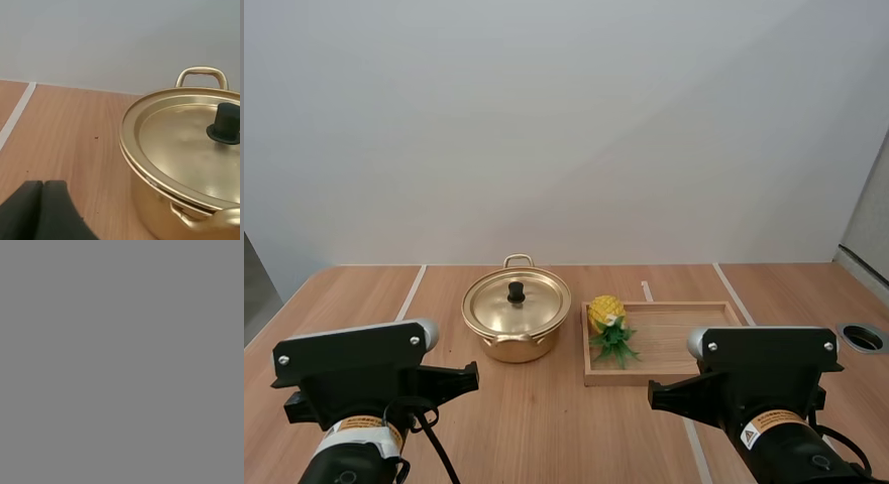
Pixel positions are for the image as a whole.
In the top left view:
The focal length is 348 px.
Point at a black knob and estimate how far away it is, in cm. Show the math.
Pixel: (227, 123)
Edge pixels: (221, 142), (234, 104)
Apparent size = sqrt((234 - 221)^2 + (142 - 104)^2) = 40 px
True size: about 3.1 cm
Distance from the camera = focal length * true size / apparent size = 348 * 3.1 / 40 = 27.0 cm
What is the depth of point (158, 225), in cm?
26.6
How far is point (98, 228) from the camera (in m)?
0.288
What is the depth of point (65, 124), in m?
0.423
